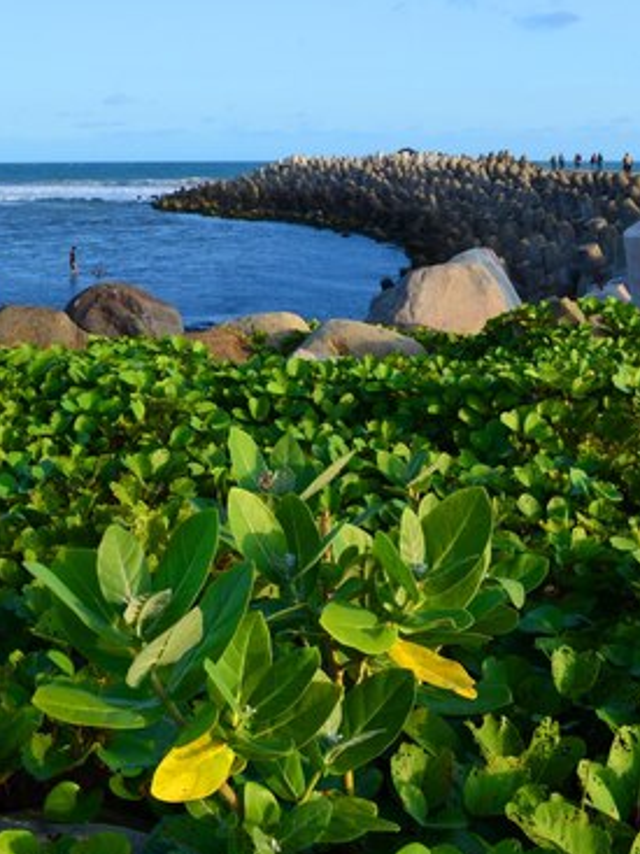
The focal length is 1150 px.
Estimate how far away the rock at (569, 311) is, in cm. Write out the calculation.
Edge pixels: (545, 303), (587, 322)
Physical span ≈ 30.1 cm
Span in the image = √((587 - 545)² + (322 - 303)²) = 46 px
Distance = focal length × physical span / span in the image = 1150 × 30.1 / 46 = 752.5 cm
